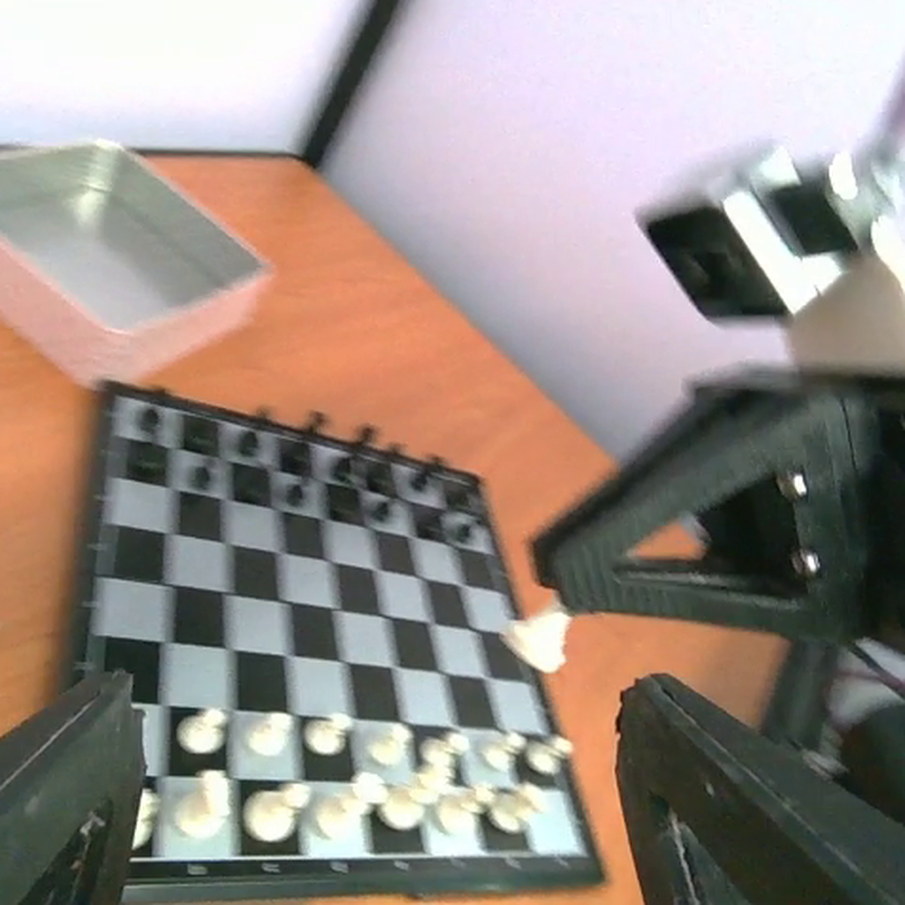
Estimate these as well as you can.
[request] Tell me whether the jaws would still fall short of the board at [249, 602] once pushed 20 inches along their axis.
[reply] No
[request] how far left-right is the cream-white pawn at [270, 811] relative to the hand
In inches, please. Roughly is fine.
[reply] Left 2 inches
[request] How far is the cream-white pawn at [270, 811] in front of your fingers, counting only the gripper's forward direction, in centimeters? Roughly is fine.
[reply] 15 centimeters
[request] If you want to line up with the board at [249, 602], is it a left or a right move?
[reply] Left
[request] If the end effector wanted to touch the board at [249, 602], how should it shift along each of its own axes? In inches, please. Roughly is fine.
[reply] Left 3 inches, down 6 inches and forward 10 inches
